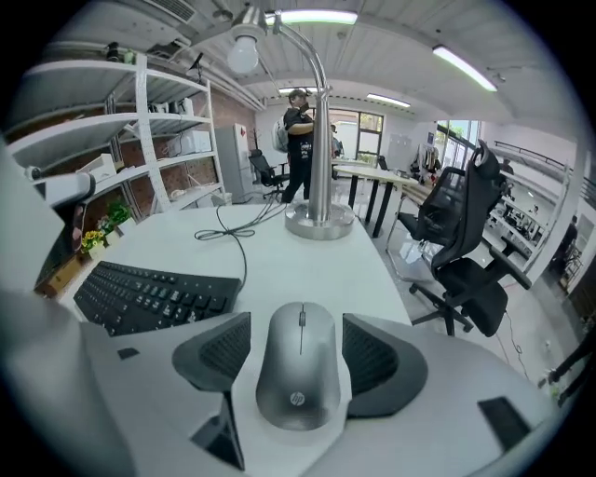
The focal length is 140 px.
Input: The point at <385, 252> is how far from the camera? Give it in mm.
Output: It's roughly 1344 mm from the lens.
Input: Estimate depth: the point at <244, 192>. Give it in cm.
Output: It's 250.9 cm away.
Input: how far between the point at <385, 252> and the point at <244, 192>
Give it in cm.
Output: The distance is about 250.7 cm.
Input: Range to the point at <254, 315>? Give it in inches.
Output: About 5.7 in from the camera.
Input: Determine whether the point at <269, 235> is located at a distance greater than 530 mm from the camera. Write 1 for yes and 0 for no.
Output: 0
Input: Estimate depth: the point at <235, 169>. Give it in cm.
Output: Close to 222.8 cm.
